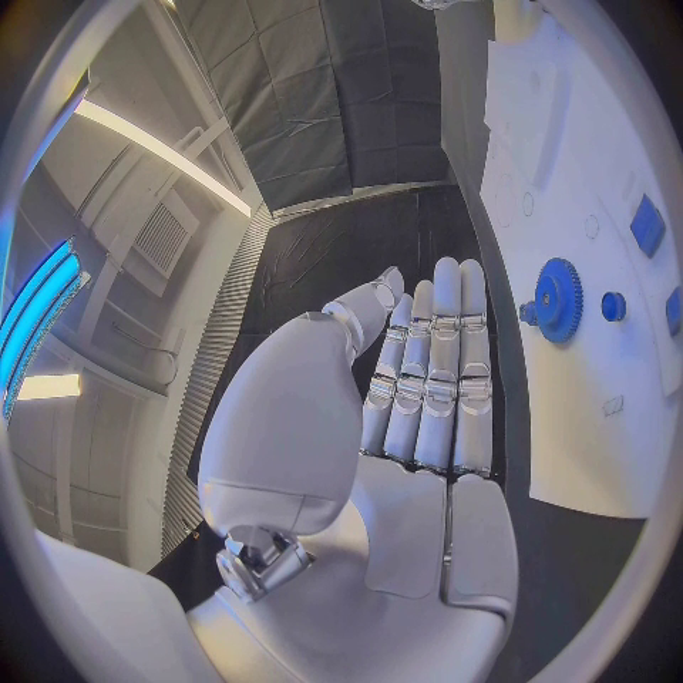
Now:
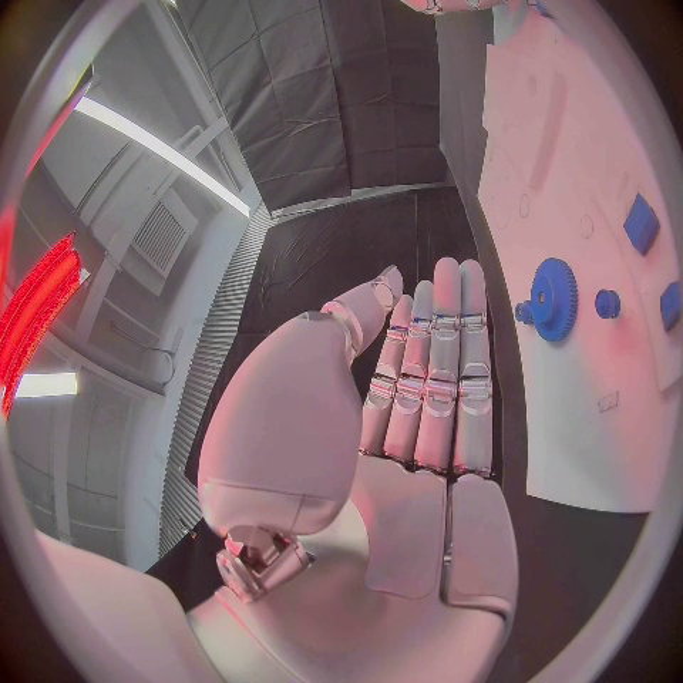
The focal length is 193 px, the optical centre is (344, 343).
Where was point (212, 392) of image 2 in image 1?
[214, 392]
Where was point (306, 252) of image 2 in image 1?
[308, 252]
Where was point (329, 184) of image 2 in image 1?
[330, 183]
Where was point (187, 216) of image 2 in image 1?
[188, 217]
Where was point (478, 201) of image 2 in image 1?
[481, 199]
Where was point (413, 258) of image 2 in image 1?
[414, 257]
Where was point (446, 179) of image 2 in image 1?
[447, 178]
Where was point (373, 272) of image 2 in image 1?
[374, 272]
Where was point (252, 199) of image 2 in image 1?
[253, 200]
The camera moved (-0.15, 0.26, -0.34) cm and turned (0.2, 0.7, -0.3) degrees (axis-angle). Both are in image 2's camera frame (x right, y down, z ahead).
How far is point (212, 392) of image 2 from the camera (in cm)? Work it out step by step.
Match in image 1: (214, 392)
Lens distortion: too large to triangulate
Depth by eye ≈ 91.3 cm
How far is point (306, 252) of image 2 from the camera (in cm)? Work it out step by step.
Match in image 1: (308, 252)
Lens distortion: too large to triangulate
Depth by eye ≈ 109.0 cm
